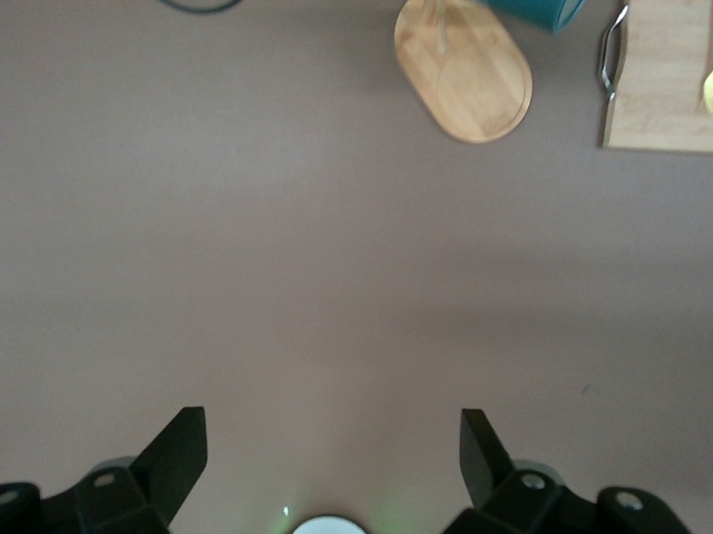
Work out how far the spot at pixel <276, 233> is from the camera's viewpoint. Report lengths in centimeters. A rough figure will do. 64 centimeters
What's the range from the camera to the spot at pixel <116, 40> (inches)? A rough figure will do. 23 inches
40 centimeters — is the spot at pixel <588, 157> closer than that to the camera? nope
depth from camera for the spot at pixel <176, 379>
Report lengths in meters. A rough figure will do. 0.68 meters
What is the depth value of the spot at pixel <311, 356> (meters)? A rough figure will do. 0.67 meters
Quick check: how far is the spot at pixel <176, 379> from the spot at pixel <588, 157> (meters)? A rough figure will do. 0.70 meters
